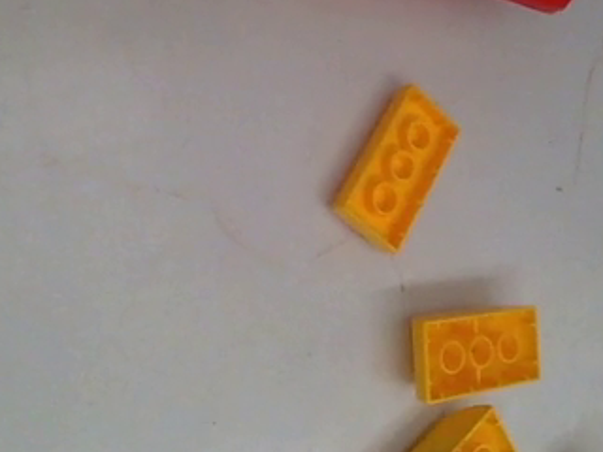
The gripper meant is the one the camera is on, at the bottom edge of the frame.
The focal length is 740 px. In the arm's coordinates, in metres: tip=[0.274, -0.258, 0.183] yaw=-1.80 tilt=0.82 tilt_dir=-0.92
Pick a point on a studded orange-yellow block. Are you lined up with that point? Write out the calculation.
Studded orange-yellow block: at (383, 193)
Where the gripper would land, going straight down: (29, 347)
Offset right in the picture ≈ 0.132 m
Offset up in the picture ≈ 0.053 m
Picture right, in the arm's axes = (cos(yaw), sin(yaw)) = (cos(-1.80), sin(-1.80)) = (-0.227, -0.974)
Picture up, in the arm's axes = (-sin(yaw), cos(yaw)) = (0.974, -0.227)
Move = offset right × picture right + offset up × picture up = 0.132 × (-0.227, -0.974) + 0.053 × (0.974, -0.227) = (0.022, -0.141) m
Target = tip + move = (0.274, -0.258) + (0.022, -0.141) = (0.296, -0.399) m
Length of the move = √(0.022² + (-0.141)²) = 0.143 m
Lined up (within 0.02 m)? 0.143 ≥ 0.02, so no
